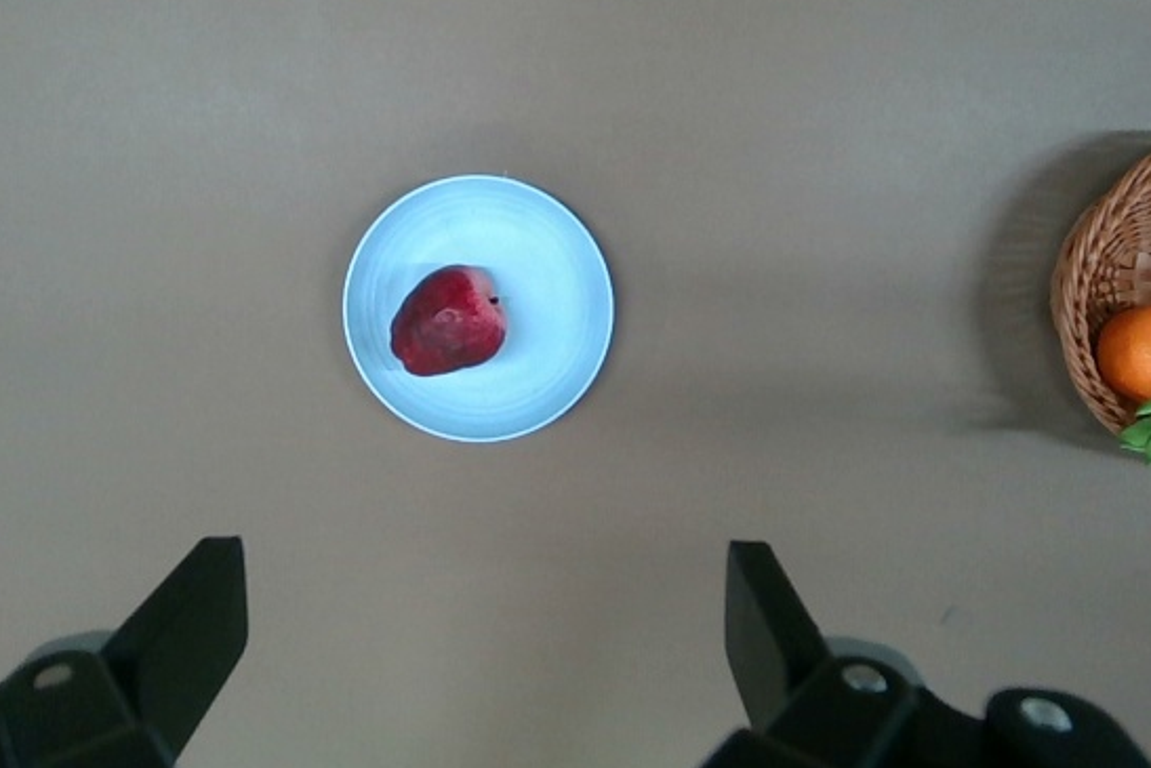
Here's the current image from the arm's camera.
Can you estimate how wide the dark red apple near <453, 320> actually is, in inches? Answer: 3 inches
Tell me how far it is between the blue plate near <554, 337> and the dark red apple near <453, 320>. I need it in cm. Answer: 9 centimetres
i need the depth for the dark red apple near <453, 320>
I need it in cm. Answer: 56 centimetres
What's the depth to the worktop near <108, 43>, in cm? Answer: 60 centimetres
